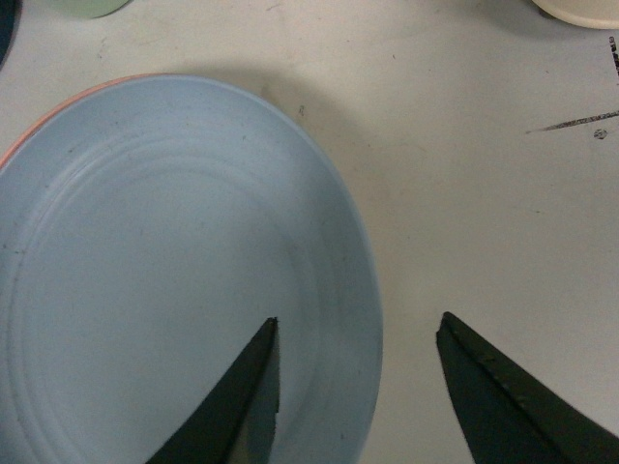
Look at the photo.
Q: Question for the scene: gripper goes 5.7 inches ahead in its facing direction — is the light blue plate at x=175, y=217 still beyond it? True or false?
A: false
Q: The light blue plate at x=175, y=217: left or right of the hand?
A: Easy: left.
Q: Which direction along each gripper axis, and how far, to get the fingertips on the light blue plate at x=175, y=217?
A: Shift 3.0 inches left, 0.8 inches down and 4.0 inches forward.
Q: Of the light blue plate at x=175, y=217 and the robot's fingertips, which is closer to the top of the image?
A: The light blue plate at x=175, y=217 is nearer the top of the image than the robot's fingertips.
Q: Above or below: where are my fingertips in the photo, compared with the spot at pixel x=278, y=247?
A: The fingertips appear below the spot at pixel x=278, y=247 in the photo.
